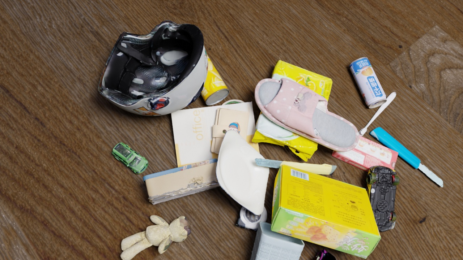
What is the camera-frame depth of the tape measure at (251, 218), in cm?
76.2
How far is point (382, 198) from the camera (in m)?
0.776
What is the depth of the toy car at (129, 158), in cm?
78.5
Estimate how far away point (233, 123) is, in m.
0.799
